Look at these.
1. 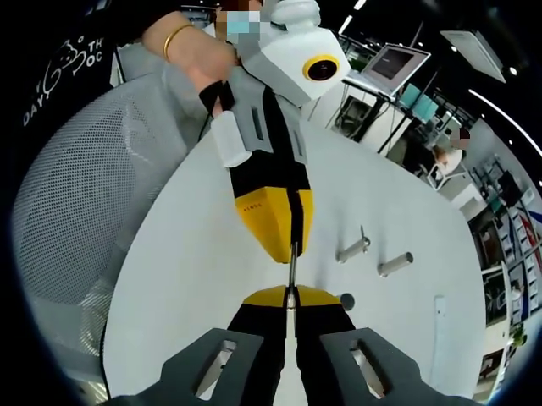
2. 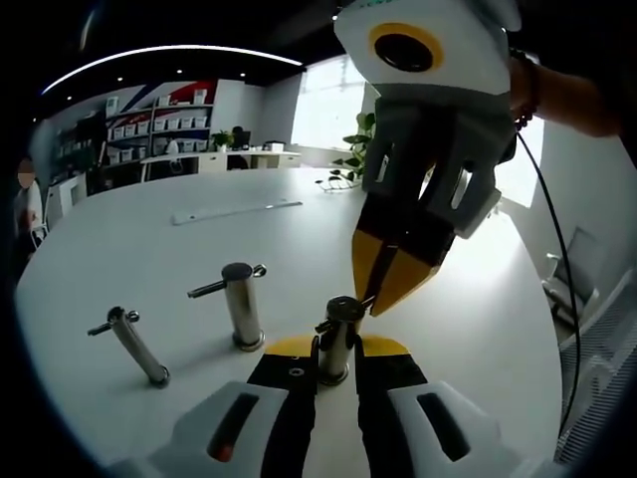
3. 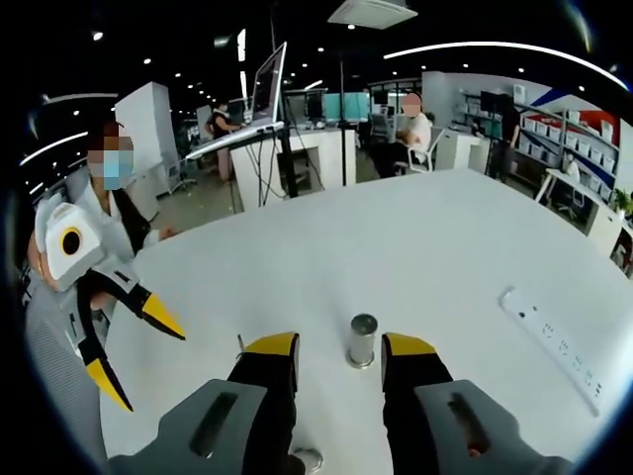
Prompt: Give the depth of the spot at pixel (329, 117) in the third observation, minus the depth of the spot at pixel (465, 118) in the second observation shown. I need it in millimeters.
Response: 1458

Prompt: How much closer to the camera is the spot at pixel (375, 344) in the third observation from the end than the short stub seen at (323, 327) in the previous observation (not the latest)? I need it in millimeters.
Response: 57

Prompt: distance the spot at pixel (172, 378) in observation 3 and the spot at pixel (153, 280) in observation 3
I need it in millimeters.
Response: 205

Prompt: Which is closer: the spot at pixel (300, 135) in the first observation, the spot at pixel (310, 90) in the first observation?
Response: spot at pixel (310, 90) in the first observation

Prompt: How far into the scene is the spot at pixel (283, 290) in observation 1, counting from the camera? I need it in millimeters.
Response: 106

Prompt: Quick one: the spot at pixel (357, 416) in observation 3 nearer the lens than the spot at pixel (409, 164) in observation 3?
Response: Yes.

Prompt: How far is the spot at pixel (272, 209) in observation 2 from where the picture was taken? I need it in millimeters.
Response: 425

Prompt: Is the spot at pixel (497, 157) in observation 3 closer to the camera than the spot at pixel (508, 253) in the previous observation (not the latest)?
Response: No.

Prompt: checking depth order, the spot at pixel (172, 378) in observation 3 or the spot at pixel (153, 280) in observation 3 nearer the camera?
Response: spot at pixel (172, 378) in observation 3

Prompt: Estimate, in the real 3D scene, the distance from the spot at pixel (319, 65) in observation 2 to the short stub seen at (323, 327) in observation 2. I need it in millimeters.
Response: 4545

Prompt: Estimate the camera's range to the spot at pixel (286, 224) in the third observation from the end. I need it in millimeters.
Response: 103

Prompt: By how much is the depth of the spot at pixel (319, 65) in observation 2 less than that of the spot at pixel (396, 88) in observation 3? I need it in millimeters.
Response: 1043

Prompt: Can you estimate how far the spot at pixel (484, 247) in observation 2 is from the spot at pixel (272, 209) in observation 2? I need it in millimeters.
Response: 511

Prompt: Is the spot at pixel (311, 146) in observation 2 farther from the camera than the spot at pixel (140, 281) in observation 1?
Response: Yes.

